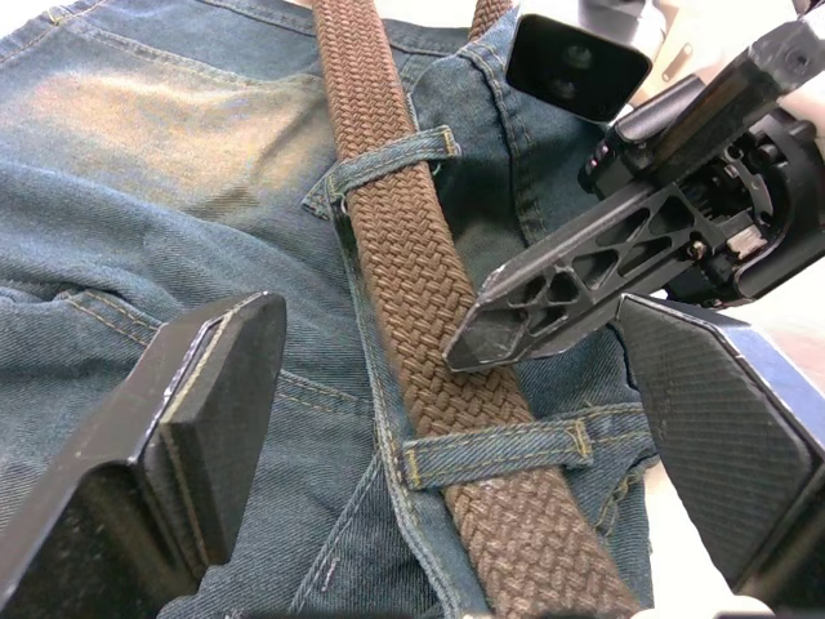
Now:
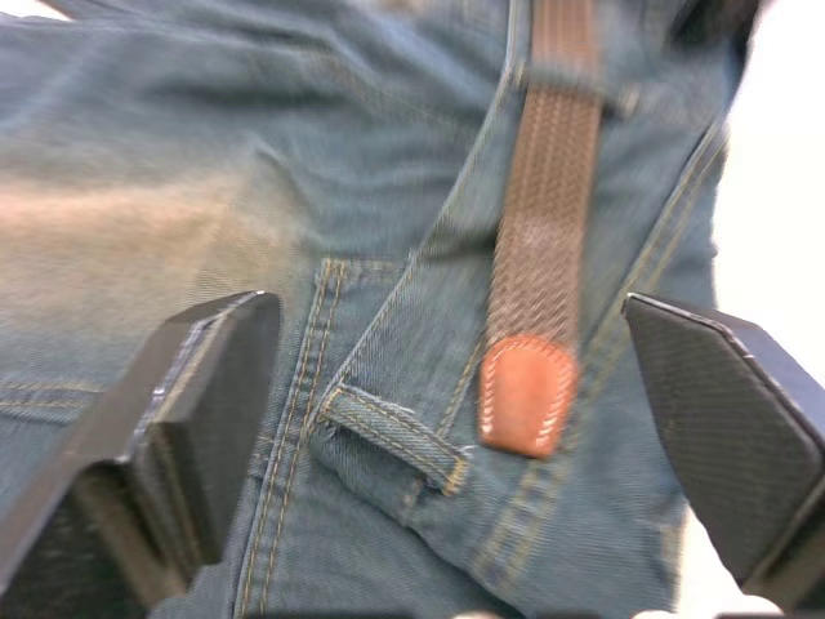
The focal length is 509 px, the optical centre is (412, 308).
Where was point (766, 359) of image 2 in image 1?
on the gripper
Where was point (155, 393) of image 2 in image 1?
on the gripper
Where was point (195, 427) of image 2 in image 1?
on the gripper
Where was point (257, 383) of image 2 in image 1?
on the gripper
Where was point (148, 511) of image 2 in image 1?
on the gripper
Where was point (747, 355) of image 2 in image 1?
on the gripper
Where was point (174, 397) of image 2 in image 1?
on the gripper
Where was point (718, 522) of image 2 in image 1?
on the gripper
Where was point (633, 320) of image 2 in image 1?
on the gripper
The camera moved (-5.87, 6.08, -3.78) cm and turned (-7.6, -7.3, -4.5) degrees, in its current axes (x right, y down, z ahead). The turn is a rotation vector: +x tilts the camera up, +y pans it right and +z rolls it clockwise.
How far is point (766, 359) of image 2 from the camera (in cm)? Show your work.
Same point in image 1: it moves with the camera, so can't triangulate
Estimated depth ≈ 7.0 cm
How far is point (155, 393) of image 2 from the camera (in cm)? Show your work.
Same point in image 1: it moves with the camera, so can't triangulate
Estimated depth ≈ 6.4 cm
